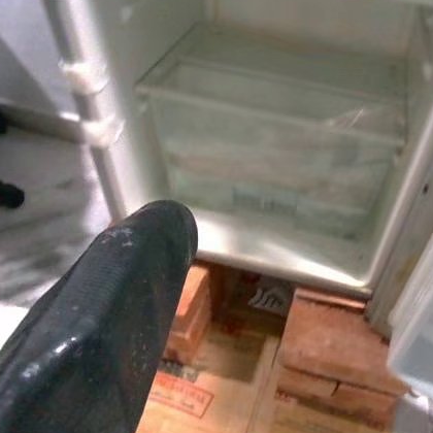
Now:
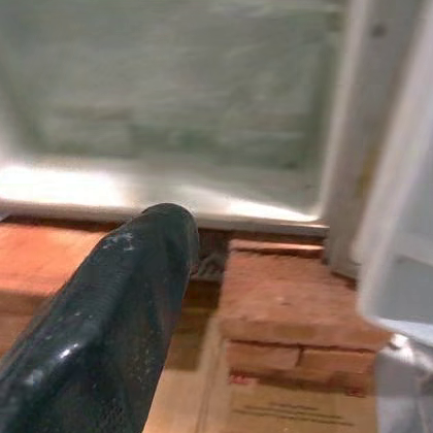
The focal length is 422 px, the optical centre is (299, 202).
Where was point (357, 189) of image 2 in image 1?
[398, 277]
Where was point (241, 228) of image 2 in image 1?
[305, 282]
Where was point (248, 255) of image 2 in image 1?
[308, 303]
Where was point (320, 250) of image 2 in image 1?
[363, 308]
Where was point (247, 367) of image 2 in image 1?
[292, 389]
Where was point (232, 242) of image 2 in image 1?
[296, 291]
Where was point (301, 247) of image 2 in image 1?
[349, 304]
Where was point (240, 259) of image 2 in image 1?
[301, 305]
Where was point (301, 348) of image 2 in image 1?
[338, 383]
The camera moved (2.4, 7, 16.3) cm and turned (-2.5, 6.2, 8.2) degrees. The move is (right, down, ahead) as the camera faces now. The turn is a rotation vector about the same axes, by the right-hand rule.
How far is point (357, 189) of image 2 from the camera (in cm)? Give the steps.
Same point in image 1: (398, 277)
Lens distortion: small
Without the rotation = (398, 277) rotated by (2.5, -6.2, -8.2) degrees = (359, 246)
Disparity in y = 246 - 189 = 57 px
Pixels from centre = 246 - 202 = 44 px
Depth = (focal length × move down - pixels from centre × move ahead) / disparity = (422 × 7 - 44 × 16.3) / 57 = (2954 - 717.2) / 57 = 2236.8 / 57 = 39.2 cm
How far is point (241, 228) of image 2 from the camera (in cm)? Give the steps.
Same point in image 1: (305, 282)
Lens distortion: small
Without the rotation = (305, 282) rotated by (2.5, -6.2, -8.2) degrees = (270, 265)
Disparity in y = 265 - 228 = 37 px
Pixels from centre = 265 - 202 = 63 px
Depth = (focal length × move down - pixels from centre × move ahead) / disparity = (422 × 7 - 63 × 16.3) / 37 = (2954 - 1026.9) / 37 = 1927.1 / 37 = 52.1 cm
